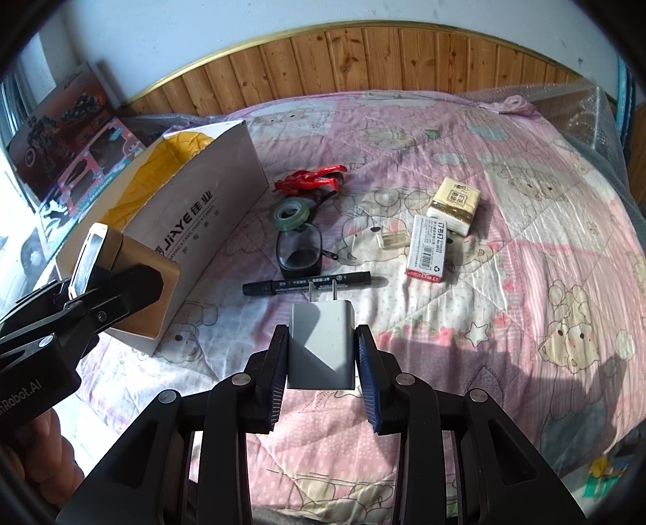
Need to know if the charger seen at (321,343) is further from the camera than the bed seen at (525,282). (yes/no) No.
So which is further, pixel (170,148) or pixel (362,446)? pixel (170,148)
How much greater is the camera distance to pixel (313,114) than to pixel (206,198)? Close to 26.0 centimetres.
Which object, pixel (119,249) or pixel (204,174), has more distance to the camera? Pixel (204,174) is the more distant one.
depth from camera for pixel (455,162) Around 34.0 centimetres.
